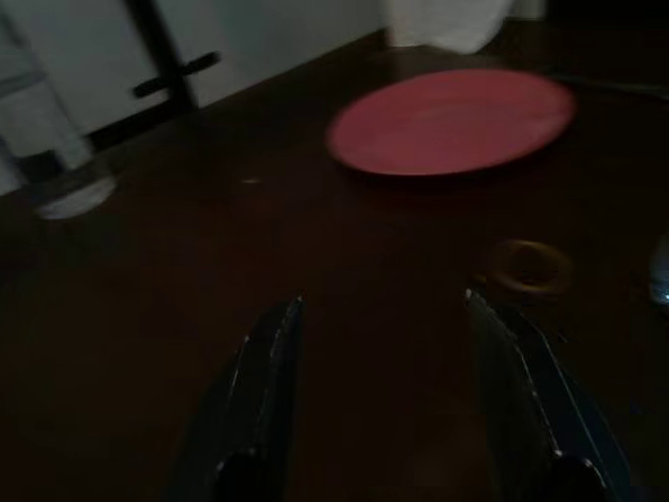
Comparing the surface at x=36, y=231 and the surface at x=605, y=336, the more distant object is the surface at x=36, y=231.
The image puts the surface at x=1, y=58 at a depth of 0.38m.
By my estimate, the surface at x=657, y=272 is 0.24m from the camera.
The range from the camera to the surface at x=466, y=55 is 0.59m.
